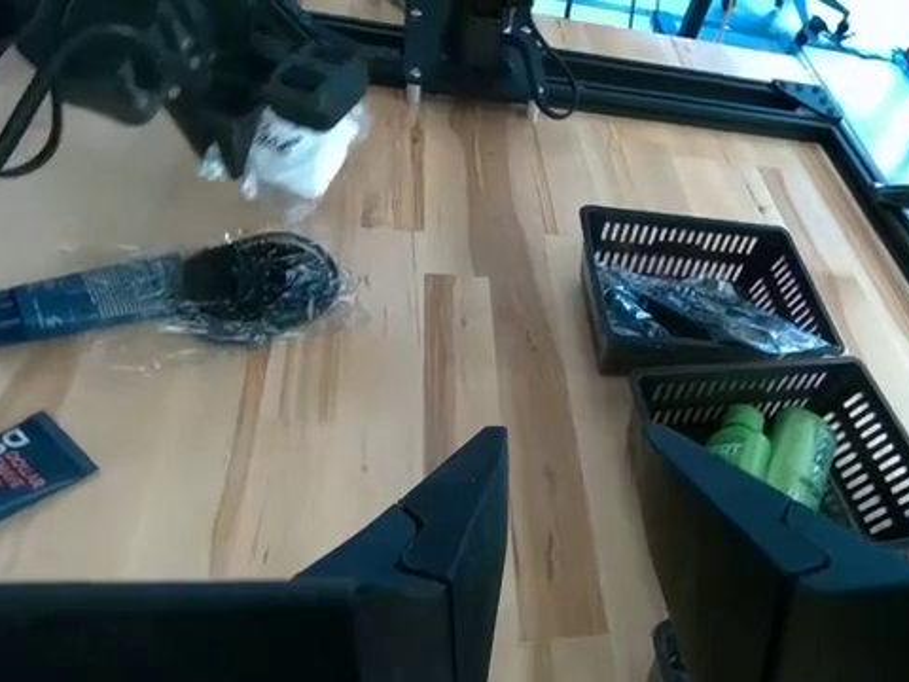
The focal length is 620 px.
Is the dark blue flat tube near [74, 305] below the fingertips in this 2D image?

No.

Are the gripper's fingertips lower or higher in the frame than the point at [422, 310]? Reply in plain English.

In the frame, the gripper's fingertips appear lower than the point at [422, 310].

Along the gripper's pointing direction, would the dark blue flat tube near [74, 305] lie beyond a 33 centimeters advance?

no

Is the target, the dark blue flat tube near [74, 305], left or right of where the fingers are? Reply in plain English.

Left, judging by the image.

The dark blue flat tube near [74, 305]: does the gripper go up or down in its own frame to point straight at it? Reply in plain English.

The gripper should go down.

